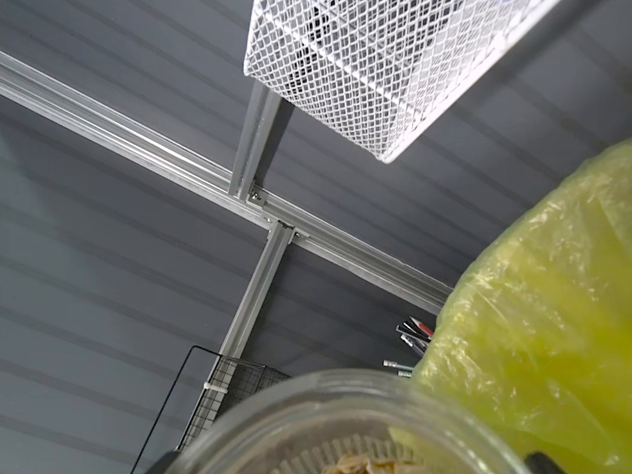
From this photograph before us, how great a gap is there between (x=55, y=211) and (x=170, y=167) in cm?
16.6

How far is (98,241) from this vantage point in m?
0.613

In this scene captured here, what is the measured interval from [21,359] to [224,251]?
0.950ft

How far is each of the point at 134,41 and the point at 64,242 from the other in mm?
293

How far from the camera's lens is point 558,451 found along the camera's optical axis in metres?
0.187

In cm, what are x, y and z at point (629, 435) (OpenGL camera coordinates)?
(17.0, -10.1, -18.5)

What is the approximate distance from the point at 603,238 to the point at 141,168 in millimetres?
645

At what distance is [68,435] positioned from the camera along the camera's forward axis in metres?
0.538

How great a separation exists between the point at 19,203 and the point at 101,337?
0.209 m

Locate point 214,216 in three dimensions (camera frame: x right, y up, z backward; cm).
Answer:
(-16.3, 2.9, -67.0)

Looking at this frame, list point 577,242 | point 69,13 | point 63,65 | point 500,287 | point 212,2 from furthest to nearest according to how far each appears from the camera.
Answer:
point 63,65, point 69,13, point 212,2, point 500,287, point 577,242

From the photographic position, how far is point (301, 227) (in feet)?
2.224

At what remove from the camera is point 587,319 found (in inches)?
7.21

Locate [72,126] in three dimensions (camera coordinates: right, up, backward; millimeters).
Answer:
(-360, 153, -637)

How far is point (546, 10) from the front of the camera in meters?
0.134

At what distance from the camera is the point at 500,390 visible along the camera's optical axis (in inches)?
7.73

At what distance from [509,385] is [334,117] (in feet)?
0.580

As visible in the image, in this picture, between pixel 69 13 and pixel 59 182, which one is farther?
pixel 59 182

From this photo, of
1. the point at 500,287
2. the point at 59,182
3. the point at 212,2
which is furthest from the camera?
the point at 59,182

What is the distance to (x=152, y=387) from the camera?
578 mm

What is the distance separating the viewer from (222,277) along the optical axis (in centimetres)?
64.7

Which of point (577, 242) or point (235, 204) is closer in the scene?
point (577, 242)

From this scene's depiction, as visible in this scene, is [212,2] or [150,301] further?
[150,301]
